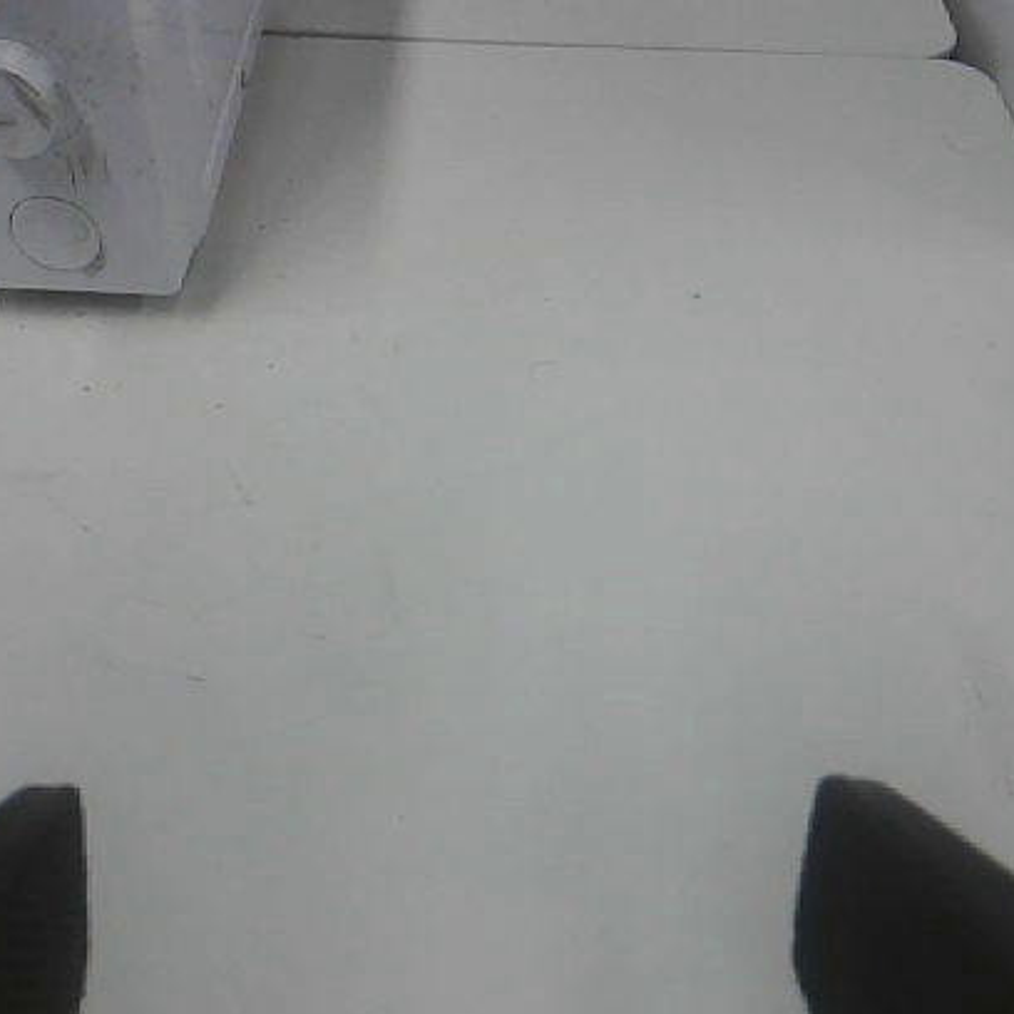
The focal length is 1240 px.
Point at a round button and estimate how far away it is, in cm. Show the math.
Pixel: (55, 234)
Opposite edges: (13, 233), (98, 233)
Apparent size = 98 − 13 = 85 px
Actual size ≈ 3.4 cm
Distance from the camera = focal length × actual size / apparent size = 1240 × 3.4 / 85 = 49.6 cm
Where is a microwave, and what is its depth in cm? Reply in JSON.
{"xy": [50, 135], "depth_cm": 44.5}
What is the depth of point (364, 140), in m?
0.627
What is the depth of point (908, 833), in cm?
10.4
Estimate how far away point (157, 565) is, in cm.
45.1
